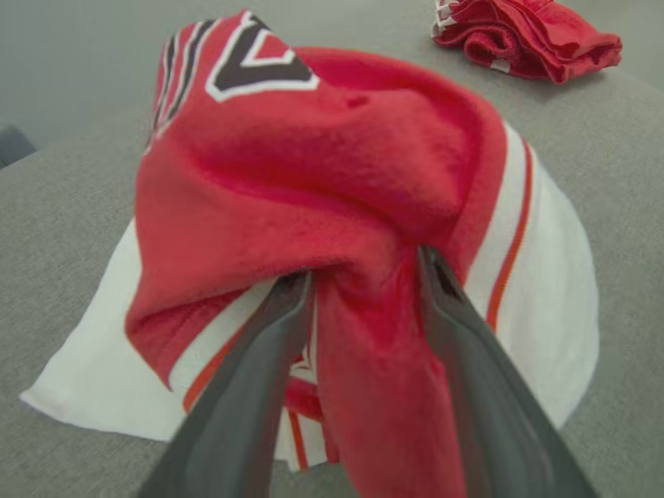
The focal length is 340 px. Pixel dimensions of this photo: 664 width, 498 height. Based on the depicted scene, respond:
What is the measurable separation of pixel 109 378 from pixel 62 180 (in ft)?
0.55

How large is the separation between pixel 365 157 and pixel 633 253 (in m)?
0.25

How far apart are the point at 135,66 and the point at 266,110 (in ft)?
1.99

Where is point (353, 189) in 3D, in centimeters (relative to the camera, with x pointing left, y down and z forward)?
(-0.6, -1.7, 9.2)

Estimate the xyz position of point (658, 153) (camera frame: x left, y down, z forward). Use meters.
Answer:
(-0.310, -0.091, 0.285)

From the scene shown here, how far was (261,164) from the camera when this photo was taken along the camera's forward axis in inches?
3.54

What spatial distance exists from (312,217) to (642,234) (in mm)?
280

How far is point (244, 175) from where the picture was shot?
0.09 metres

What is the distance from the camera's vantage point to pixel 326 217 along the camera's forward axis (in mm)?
96

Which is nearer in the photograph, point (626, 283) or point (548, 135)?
point (626, 283)

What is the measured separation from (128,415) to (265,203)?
0.13 m

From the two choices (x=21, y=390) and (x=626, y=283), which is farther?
(x=626, y=283)

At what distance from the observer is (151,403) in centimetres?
16.1

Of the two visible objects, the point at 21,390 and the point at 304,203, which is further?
the point at 21,390

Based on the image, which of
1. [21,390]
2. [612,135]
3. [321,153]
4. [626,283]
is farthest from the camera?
[612,135]

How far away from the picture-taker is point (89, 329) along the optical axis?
17.8cm

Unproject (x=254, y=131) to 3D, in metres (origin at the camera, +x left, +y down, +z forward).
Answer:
(0.019, -0.030, 0.085)

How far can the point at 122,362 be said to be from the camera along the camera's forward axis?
0.555ft

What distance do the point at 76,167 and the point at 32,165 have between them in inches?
1.57

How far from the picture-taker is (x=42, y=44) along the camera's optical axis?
0.45 meters

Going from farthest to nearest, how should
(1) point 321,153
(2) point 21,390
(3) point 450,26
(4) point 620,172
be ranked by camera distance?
1. (3) point 450,26
2. (4) point 620,172
3. (2) point 21,390
4. (1) point 321,153

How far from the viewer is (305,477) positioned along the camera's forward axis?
0.15 metres

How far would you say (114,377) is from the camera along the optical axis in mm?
166
